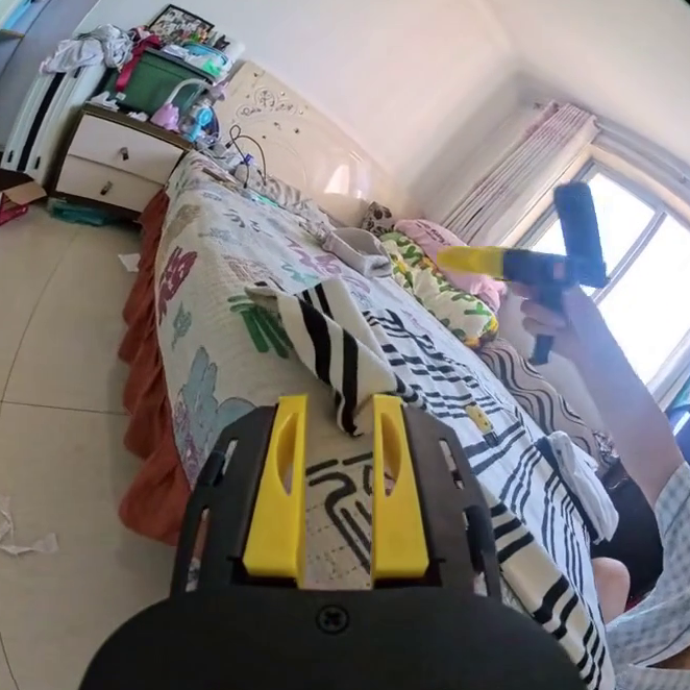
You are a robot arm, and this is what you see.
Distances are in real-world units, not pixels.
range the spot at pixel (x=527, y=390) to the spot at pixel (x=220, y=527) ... 178 centimeters
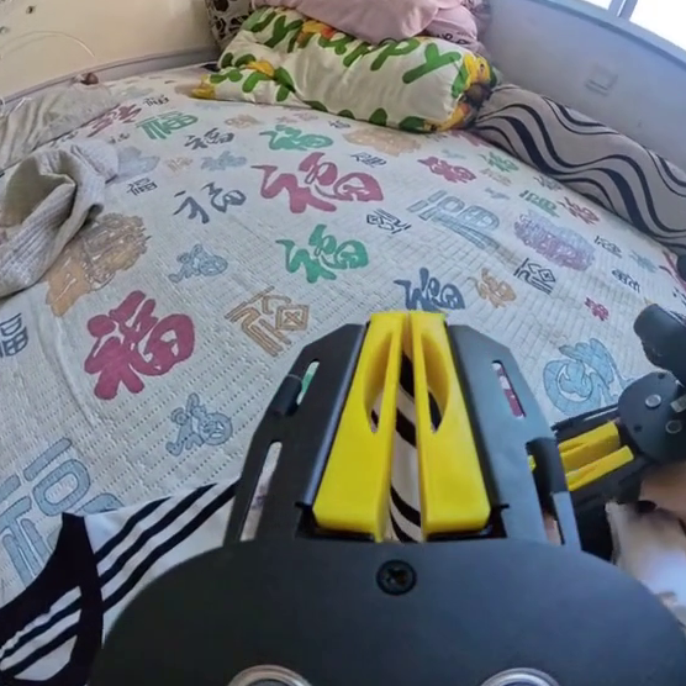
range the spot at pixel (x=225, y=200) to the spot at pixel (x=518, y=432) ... 55 centimeters
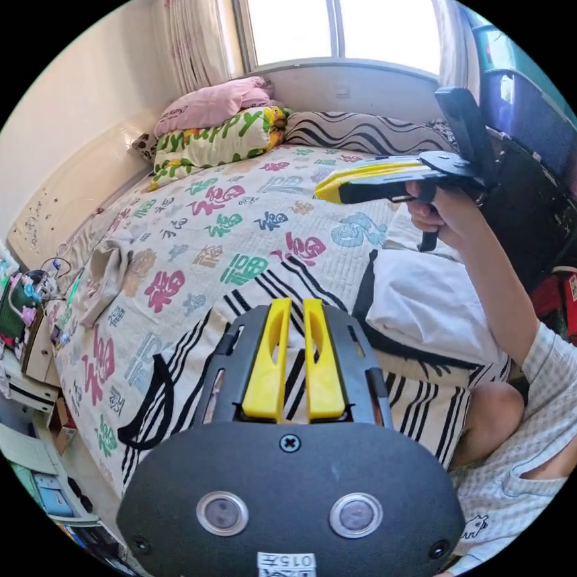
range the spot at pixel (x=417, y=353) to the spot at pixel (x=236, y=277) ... 39 centimeters
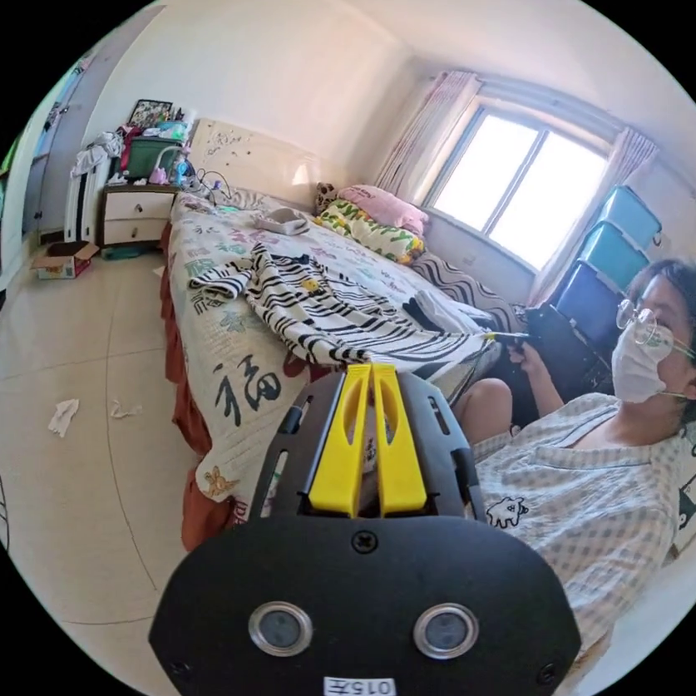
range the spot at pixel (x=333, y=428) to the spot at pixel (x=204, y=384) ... 34 centimeters
